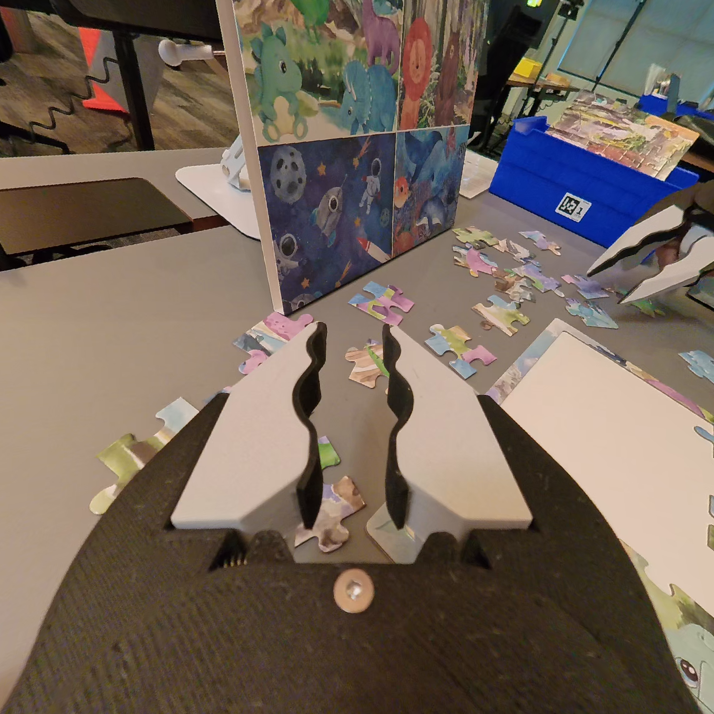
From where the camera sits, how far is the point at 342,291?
29.9cm

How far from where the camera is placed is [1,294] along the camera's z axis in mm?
216

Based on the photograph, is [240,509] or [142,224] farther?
[142,224]

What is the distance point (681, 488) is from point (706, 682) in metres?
0.116

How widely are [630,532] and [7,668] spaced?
11.55 inches

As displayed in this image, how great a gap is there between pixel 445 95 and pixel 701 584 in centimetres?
41.7

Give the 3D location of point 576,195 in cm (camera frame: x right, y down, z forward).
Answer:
(33.5, -24.4, 51.3)

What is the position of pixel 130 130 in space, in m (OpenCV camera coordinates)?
(-1.400, -1.395, 2.113)

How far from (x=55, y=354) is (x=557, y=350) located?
14.89 inches

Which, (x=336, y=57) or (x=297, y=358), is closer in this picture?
(x=297, y=358)

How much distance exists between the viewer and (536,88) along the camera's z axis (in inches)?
129.45

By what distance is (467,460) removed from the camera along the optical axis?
0.075 m

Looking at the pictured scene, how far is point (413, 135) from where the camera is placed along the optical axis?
0.308 metres

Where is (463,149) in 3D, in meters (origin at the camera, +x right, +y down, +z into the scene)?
(0.123, -0.239, 0.391)

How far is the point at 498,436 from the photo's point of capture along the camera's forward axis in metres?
0.081

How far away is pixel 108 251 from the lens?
0.266 meters

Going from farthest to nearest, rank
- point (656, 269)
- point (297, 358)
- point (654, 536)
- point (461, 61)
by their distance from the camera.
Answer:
point (656, 269), point (461, 61), point (654, 536), point (297, 358)

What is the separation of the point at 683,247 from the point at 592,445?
0.951 feet

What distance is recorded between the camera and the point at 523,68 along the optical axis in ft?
10.598

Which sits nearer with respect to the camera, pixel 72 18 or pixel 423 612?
pixel 423 612

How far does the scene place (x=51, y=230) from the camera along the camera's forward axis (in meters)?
0.268

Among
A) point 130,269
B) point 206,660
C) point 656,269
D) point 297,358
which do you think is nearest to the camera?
point 206,660

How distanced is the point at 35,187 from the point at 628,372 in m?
0.559
